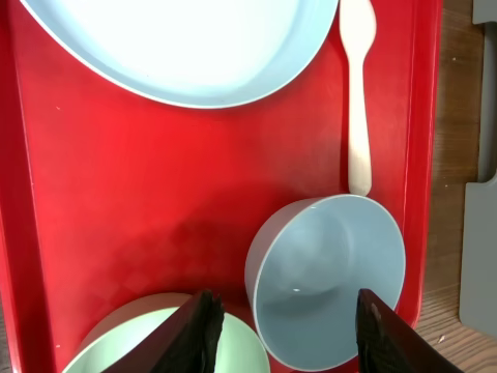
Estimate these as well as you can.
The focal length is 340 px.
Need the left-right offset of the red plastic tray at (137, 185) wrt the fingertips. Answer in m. 0.088 left
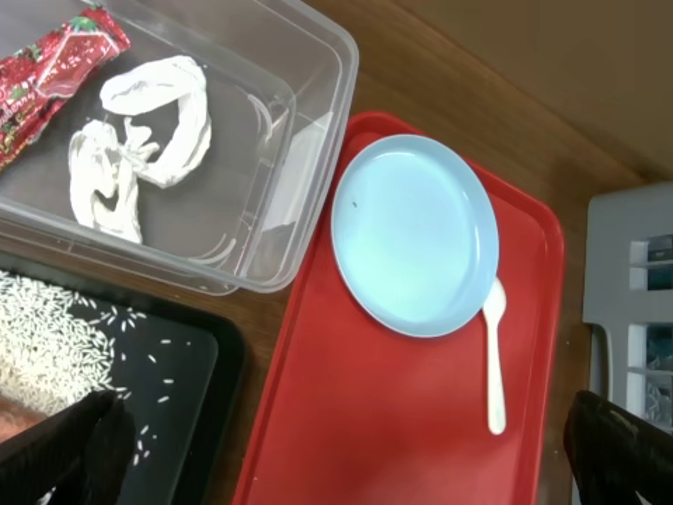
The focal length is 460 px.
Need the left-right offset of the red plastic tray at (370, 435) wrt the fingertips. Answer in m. 0.019 right
